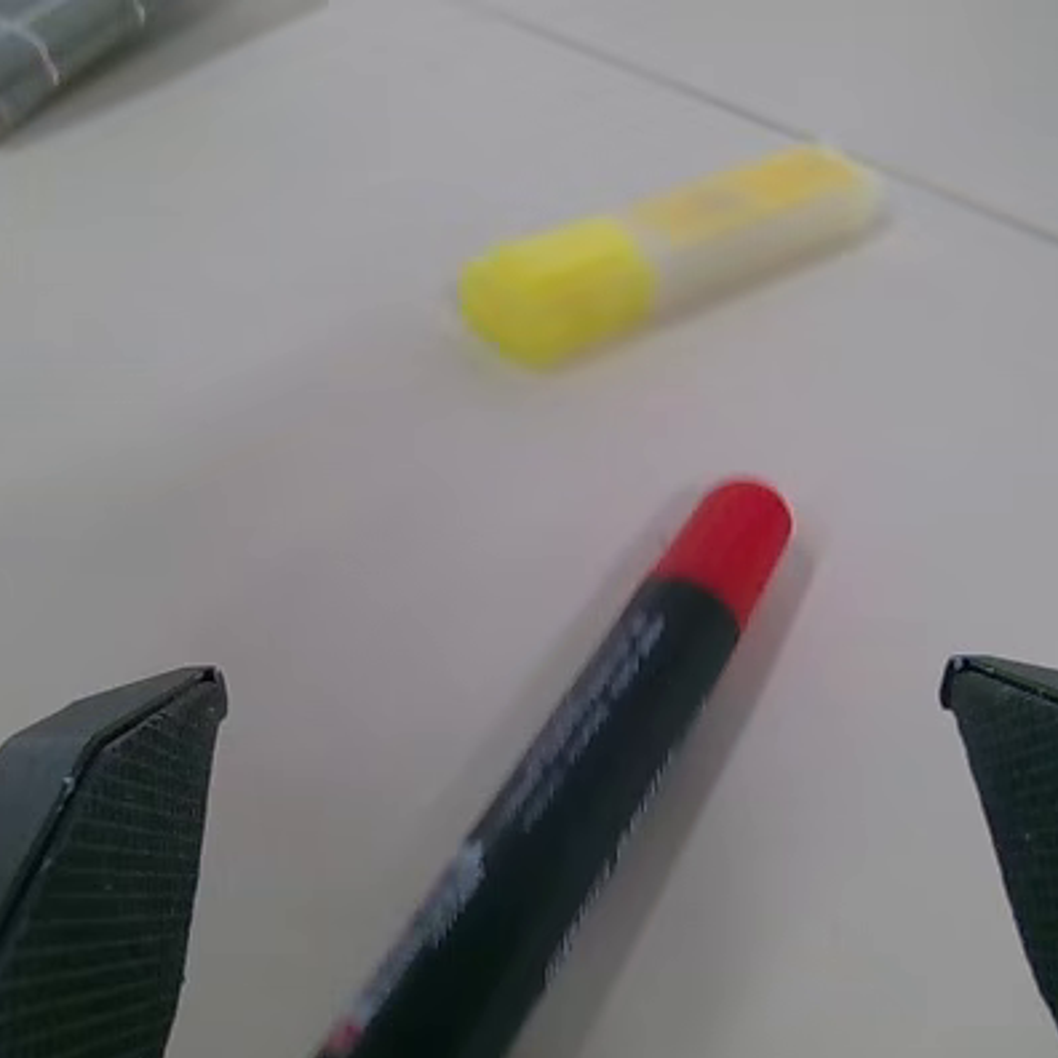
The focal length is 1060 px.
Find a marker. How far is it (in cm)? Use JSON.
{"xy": [554, 842], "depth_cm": 12.8}
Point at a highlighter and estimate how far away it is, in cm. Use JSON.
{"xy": [674, 249], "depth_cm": 22.4}
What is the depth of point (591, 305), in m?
0.21
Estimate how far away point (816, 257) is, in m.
0.26
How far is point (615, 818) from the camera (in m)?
0.13
